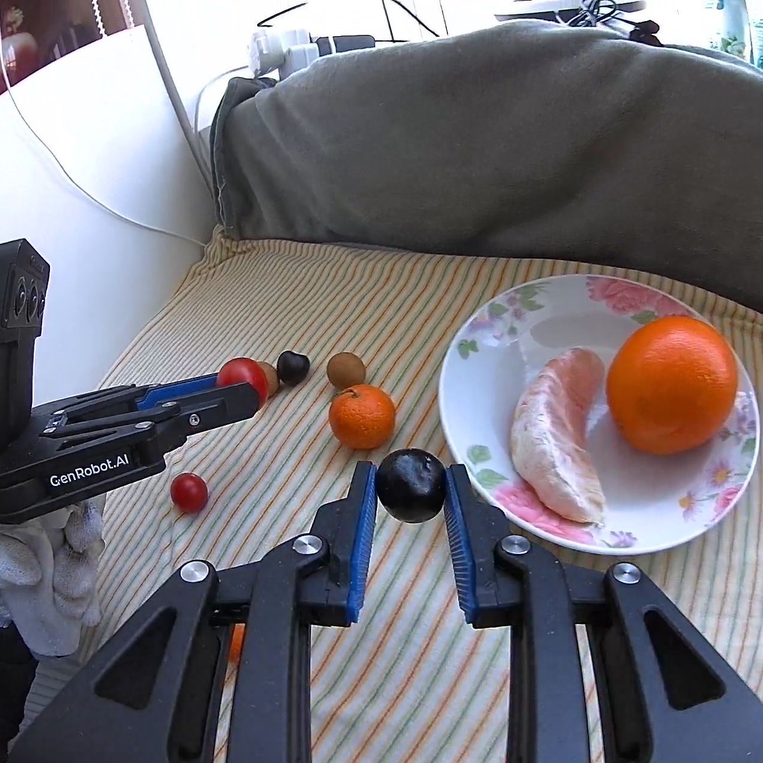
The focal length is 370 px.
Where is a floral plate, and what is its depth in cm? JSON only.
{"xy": [482, 344], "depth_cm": 20.8}
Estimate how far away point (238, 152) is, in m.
0.324
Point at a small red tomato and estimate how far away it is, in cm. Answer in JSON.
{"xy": [188, 492], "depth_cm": 18.9}
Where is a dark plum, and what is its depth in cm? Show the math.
Pixel: (410, 485)
Edges: (410, 448), (410, 523)
Apparent span = 523 - 448 = 75 px
Real span: about 2.4 cm
Distance from the camera = focal length * real span / apparent span = 370 * 2.4 / 75 = 11.8 cm
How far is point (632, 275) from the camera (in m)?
0.232
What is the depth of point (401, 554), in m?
0.162
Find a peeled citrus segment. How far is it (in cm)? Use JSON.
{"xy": [560, 435], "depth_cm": 14.8}
